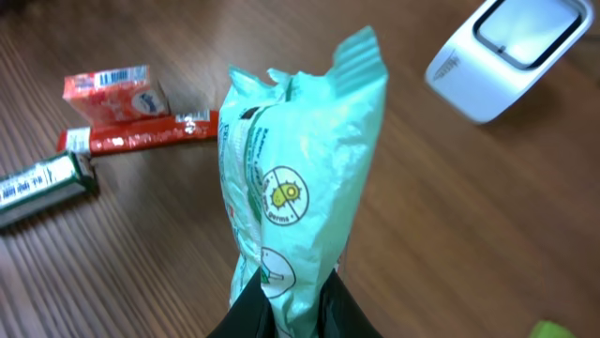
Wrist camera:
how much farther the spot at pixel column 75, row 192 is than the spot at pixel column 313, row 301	200 mm
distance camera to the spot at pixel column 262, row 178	71 mm
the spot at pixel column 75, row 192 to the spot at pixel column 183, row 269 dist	122 mm
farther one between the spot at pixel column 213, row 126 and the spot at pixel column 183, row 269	The spot at pixel column 213, row 126
